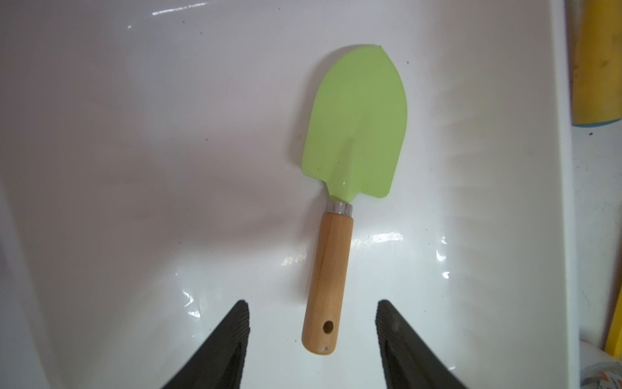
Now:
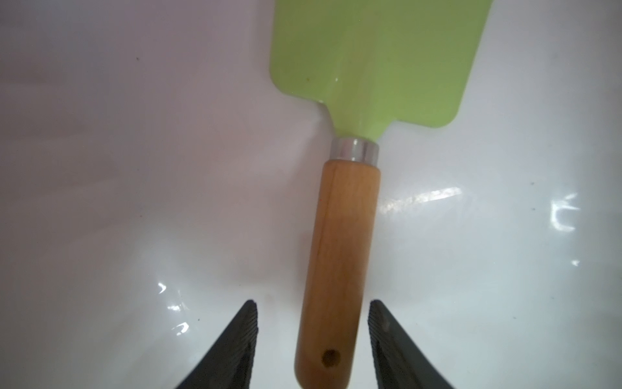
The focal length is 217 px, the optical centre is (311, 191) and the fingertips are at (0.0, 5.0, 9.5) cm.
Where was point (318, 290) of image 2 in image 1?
[320, 286]
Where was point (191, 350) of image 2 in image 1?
[197, 329]
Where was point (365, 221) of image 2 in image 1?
[346, 247]
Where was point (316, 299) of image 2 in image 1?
[320, 290]
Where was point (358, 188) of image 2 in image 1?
[343, 228]
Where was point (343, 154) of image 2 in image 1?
[334, 209]
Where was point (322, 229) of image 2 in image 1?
[324, 250]
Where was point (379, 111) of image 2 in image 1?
[353, 186]
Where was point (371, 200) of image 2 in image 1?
[349, 236]
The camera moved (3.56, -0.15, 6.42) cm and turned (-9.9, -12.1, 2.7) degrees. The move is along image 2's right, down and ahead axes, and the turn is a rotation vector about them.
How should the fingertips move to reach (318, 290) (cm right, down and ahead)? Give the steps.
Same point in image 1: (320, 286)
Lens distortion: small
Without the rotation = (320, 286) rotated by (9.9, 12.1, -2.7) degrees = (369, 245)
Disparity in x = 369 − 318 = 51 px
Pixels from centre = 369 − 311 = 58 px
Depth = (focal length × move right − pixels from centre × move ahead) / disparity = (217 × 3.56 − 58 × 6.42) / 51 = (772.52 − 372.36) / 51 = 400.16 / 51 = 7.8 cm
Right of the camera ≈ 0.2 cm
Down from the camera ≈ 3.4 cm
From the fingertips = (right, down, depth) − fingertips = (0.2, 3.4, 7.8) − (0.0, 5.0, 9.5) = (0.2, -1.6, -1.7) cm
Between the fingers? no
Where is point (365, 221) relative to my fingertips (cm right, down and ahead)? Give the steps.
Same point in image 1: (346, 247)
Lens distortion: small
Without the rotation = (346, 247) rotated by (9.9, 12.1, -2.7) degrees = (396, 207)
Disparity in x = 396 − 365 = 31 px
Pixels from centre = 396 − 311 = 85 px
Depth = (focal length × move right − pixels from centre × move ahead) / disparity = (217 × 3.56 − 85 × 6.42) / 31 = (772.52 − 545.7) / 31 = 226.82 / 31 = 7.3 cm
Right of the camera = (x − centre x) × depth / focal length = (365 − 311) × 7.3 / 217 = 1.8 cm
Down from the camera = (y − centre y) × depth / focal length = (221 − 191) × 7.3 / 217 = 1.0 cm
From the fingertips = (right, down, depth) − fingertips = (1.8, 1.0, 7.3) − (0.0, 5.0, 9.5) = (1.8, -4.0, -2.2) cm
Between the fingers? no
